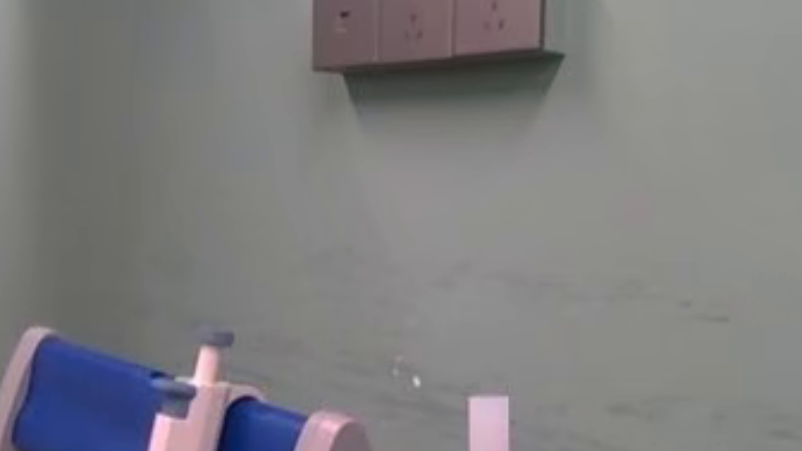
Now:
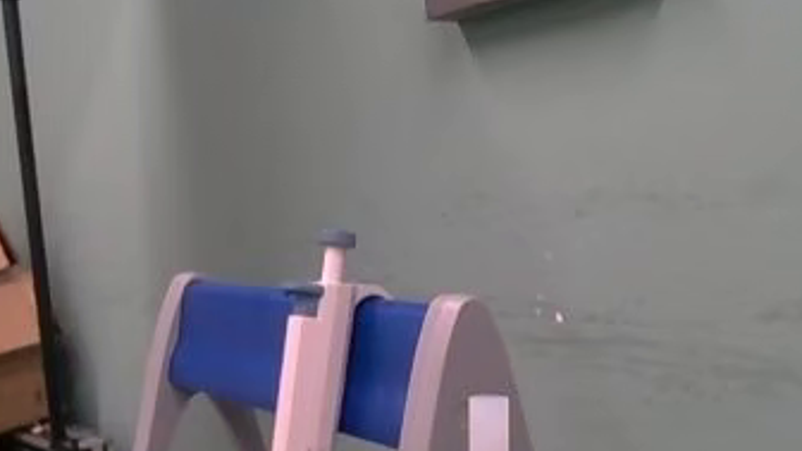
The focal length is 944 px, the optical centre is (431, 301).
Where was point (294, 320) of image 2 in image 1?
[162, 420]
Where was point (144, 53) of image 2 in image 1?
[2, 44]
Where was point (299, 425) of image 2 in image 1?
out of view
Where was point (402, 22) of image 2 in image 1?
[285, 64]
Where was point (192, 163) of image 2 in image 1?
[44, 167]
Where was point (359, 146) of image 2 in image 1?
[228, 181]
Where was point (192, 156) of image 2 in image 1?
[45, 160]
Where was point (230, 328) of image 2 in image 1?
[86, 399]
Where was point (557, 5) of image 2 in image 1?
[444, 78]
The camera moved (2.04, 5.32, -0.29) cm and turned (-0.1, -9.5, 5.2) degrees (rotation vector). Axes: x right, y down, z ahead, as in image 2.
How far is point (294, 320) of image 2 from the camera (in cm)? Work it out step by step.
Match in image 1: (162, 420)
Lens distortion: small
With the camera's turn undone = (162, 420) rotated by (0.1, 9.5, -5.2) degrees = (336, 431)
Disparity in y = 431 - 320 = 111 px
Pixels from centre = 431 - 301 = 130 px
Depth = (focal length × move down - pixels from centre × move ahead) / disparity = (944 × 5.32 - 130 × (-0.29)) / 111 = (5022.08 - (-37.7)) / 111 = 5059.78 / 111 = 45.6 cm
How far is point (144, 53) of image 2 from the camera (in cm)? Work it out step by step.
Match in image 1: (2, 44)
Lens distortion: small
With the camera's turn undone = (2, 44) rotated by (0.1, 9.5, -5.2) degrees = (159, 88)
Disparity in y = 88 - 53 = 35 px
Pixels from centre = 88 - 301 = -213 px
Depth = (focal length × move down - pixels from centre × move ahead) / disparity = (944 × 5.32 - (-213) × (-0.29)) / 35 = (5022.08 - 61.77) / 35 = 4960.31 / 35 = 141.7 cm
